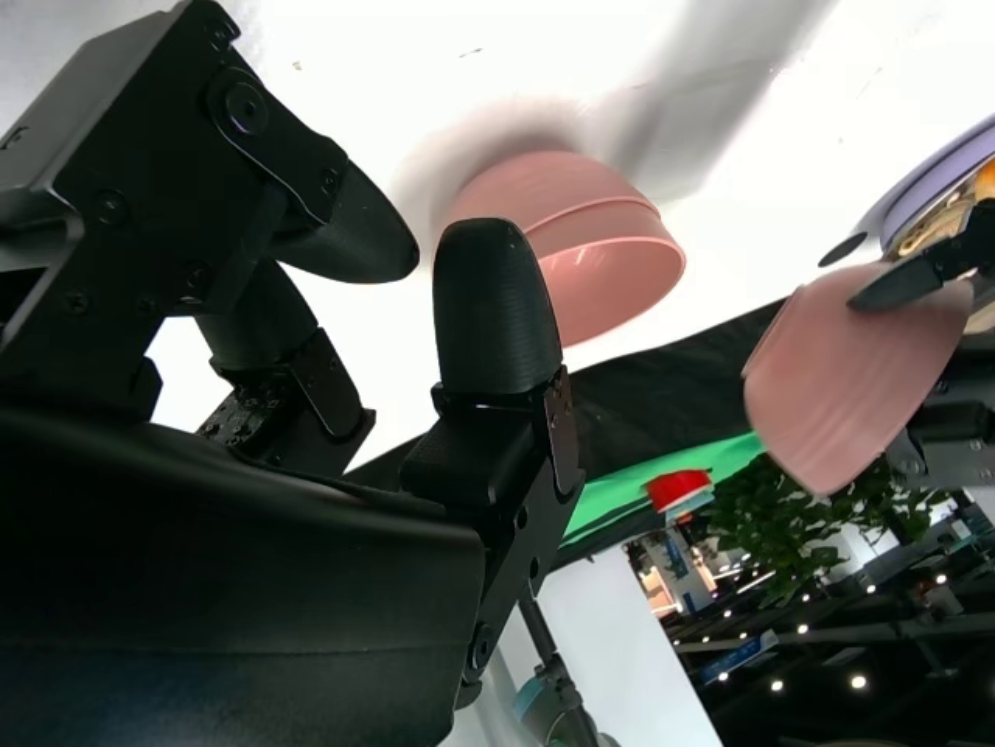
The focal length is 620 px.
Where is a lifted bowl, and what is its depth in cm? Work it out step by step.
Location: (855, 382)
Edge pixels: (778, 312), (919, 407)
Apparent span = √((919 − 778)² + (407 − 312)²) = 170 px
True span ≈ 7.9 cm
Distance from the camera = focal length × true span / apparent span = 620 × 7.9 / 170 = 28.8 cm
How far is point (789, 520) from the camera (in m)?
3.463
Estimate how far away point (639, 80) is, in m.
0.294
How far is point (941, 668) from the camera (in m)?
4.361
